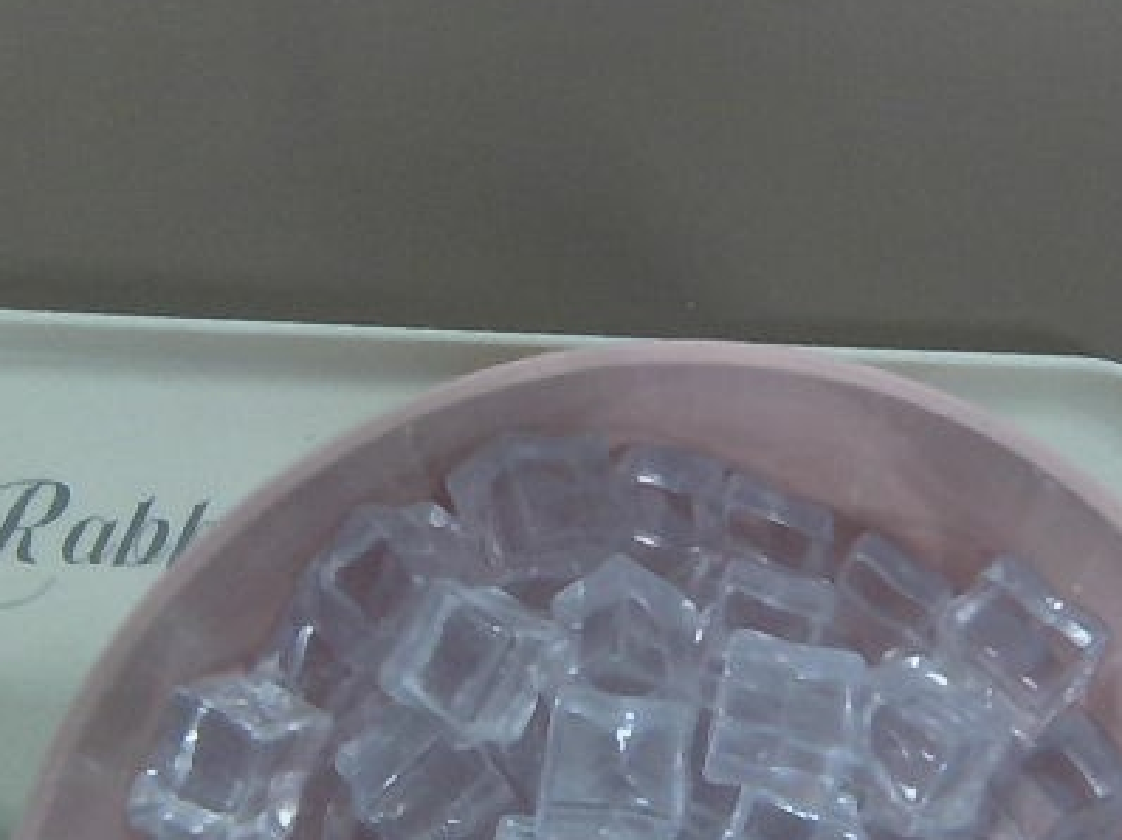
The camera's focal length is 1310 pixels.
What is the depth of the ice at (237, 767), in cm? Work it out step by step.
Actual span ~ 2.5 cm
Edges: (157, 736), (299, 791)
Span in the image = sqrt((299 - 157)**2 + (791 - 736)**2) = 152 px
Distance = focal length * actual span / span in the image = 1310 * 2.5 / 152 = 21.5 cm
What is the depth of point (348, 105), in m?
0.286
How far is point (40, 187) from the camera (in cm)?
28.0
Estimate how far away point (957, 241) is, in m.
0.296
